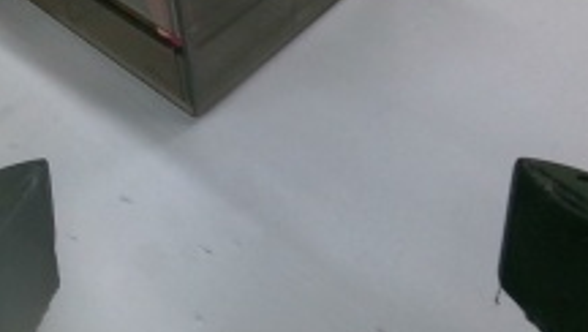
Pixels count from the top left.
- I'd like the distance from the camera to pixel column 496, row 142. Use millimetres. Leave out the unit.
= 224
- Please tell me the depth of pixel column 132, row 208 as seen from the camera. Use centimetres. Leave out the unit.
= 20.5
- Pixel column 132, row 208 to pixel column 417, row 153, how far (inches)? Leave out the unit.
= 4.1
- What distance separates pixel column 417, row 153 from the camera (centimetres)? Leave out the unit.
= 22.0
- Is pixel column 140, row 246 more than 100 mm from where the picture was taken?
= Yes
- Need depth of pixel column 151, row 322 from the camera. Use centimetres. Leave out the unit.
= 18.2
